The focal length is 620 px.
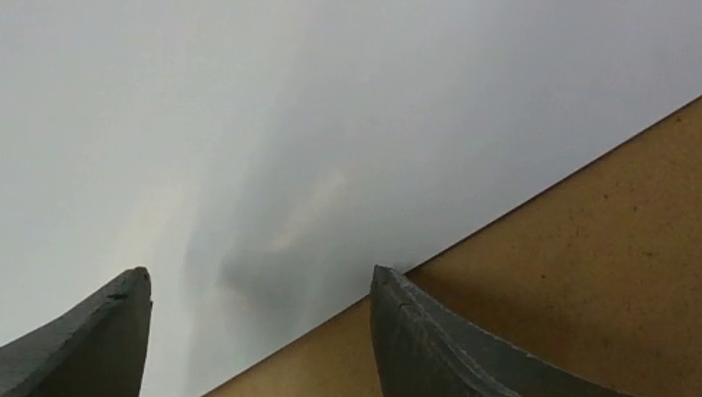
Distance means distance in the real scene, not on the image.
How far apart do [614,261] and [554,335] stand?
20mm

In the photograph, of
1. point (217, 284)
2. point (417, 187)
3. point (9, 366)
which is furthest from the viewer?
point (217, 284)

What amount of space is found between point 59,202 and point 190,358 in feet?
0.23

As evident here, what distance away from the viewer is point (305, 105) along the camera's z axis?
0.17 m

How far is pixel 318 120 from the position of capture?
0.17m

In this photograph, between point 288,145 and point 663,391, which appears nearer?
point 663,391

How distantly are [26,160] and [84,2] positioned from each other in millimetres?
58

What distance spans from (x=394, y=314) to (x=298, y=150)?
61 millimetres

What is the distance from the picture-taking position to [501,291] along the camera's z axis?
0.478ft

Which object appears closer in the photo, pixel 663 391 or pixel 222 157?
pixel 663 391

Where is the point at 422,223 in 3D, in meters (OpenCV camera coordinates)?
(0.017, 0.006, 0.153)

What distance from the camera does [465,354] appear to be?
0.09 metres

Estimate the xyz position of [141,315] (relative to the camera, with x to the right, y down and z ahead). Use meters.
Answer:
(-0.046, 0.026, 0.132)

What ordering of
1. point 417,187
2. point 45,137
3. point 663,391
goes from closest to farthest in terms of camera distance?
point 663,391 < point 417,187 < point 45,137

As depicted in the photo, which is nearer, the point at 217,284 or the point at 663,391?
the point at 663,391

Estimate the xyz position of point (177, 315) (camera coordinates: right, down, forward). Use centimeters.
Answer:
(-5.1, 3.5, 17.9)

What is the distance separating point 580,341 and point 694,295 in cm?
2.3

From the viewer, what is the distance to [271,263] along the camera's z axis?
16.8 cm

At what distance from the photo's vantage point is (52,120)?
200mm

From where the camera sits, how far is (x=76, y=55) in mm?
199

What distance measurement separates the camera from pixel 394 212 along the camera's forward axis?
6.15 inches

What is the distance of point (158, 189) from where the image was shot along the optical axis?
0.602 ft

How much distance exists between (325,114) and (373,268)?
42mm
